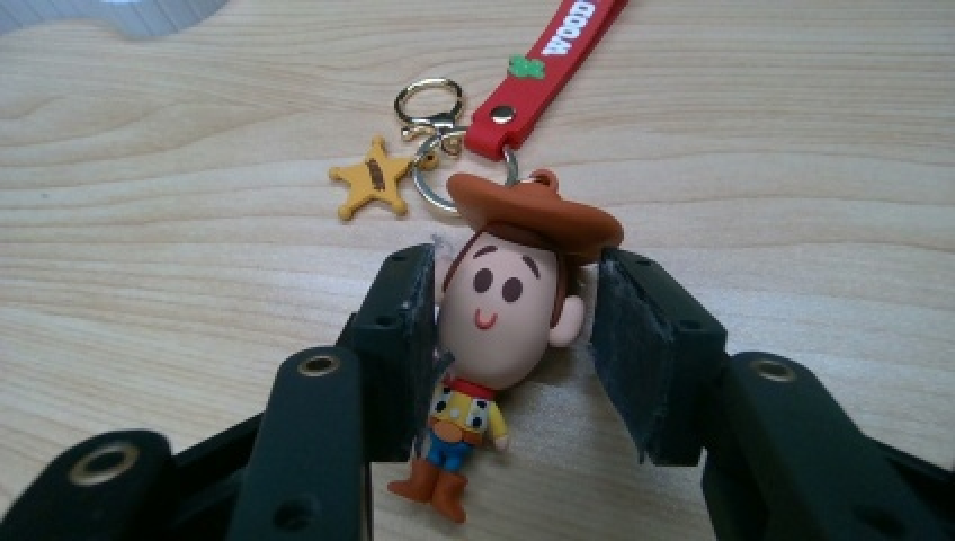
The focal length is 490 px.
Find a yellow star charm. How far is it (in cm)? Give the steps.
Location: (372, 176)
Endpoints: (337, 180), (404, 174)
Size in pixels = sqrt((404 - 337)^2 + (180 - 174)^2) = 67 px
Actual size: about 2.1 cm
Depth = focal length * actual size / size in pixels = 490 * 2.1 / 67 = 15.4 cm
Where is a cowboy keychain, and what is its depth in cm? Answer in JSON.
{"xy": [512, 312], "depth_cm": 8.5}
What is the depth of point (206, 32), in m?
0.20
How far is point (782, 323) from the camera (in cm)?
11.4
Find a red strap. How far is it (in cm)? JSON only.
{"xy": [519, 102], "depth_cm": 15.0}
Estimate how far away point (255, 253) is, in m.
0.14
